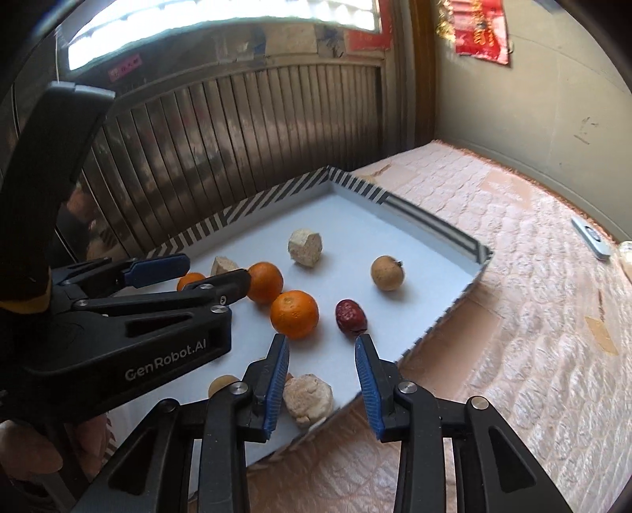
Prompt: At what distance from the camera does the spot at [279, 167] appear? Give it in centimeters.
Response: 40.4 cm

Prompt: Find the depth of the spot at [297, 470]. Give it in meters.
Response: 0.110 m

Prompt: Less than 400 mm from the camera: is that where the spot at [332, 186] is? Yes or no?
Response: yes

